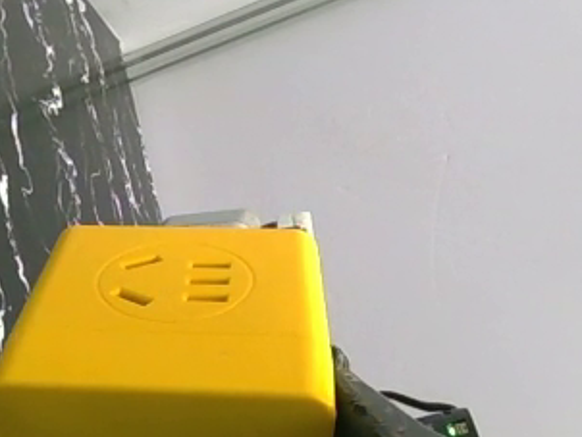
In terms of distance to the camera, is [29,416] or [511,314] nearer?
[29,416]

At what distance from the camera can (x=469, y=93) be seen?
0.91 m

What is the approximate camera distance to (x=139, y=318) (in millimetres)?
134

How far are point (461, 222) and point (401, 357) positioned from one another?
0.16 meters

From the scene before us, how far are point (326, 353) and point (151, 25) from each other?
2.924 ft

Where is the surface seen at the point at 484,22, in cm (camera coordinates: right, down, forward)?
(21.7, -22.3, 92.8)

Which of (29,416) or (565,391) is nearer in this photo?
(29,416)

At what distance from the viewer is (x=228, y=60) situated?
982mm

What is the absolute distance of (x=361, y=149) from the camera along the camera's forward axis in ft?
3.00

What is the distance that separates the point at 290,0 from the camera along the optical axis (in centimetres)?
96.7

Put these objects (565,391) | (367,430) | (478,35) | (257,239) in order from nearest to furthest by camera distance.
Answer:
(367,430) < (257,239) < (565,391) < (478,35)

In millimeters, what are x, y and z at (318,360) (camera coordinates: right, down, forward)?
(5, 24, 127)

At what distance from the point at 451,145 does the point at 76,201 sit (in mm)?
456

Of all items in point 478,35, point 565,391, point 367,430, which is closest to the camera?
point 367,430

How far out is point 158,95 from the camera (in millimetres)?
986

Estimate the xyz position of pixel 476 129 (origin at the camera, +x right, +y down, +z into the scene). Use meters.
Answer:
(0.205, -0.097, 0.897)

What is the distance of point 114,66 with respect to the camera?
2.956 ft

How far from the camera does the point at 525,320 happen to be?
83.4 centimetres

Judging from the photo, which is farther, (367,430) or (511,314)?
(511,314)

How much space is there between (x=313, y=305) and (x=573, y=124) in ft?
2.64

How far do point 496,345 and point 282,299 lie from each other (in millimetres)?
733

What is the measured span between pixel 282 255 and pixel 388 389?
0.71 m

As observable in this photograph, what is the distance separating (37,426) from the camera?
11.8cm
